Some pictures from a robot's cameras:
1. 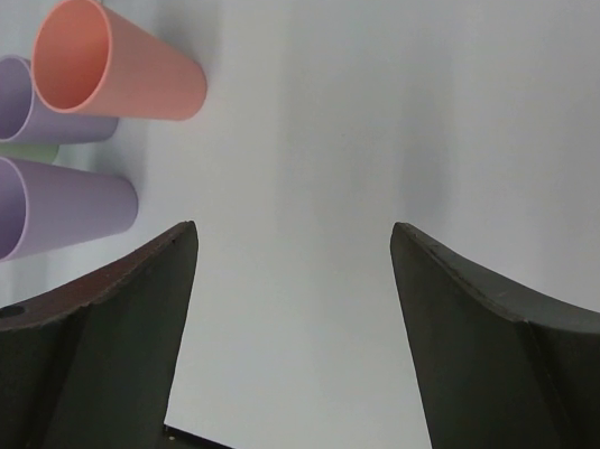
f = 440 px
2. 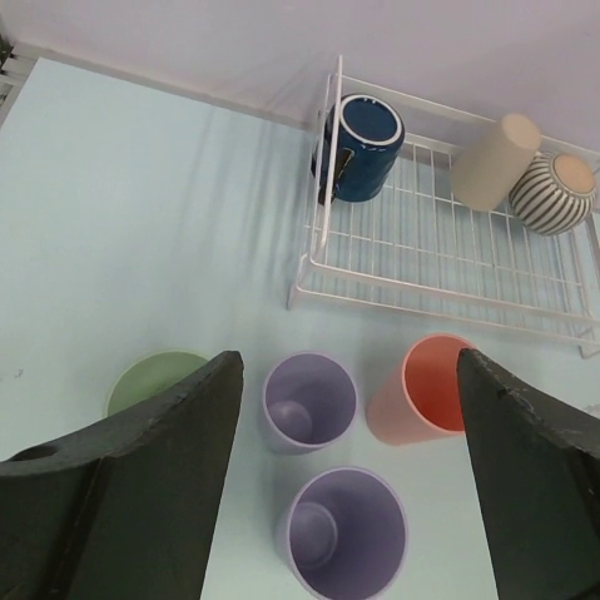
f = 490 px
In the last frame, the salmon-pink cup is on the right.
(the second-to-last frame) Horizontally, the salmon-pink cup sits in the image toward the left.
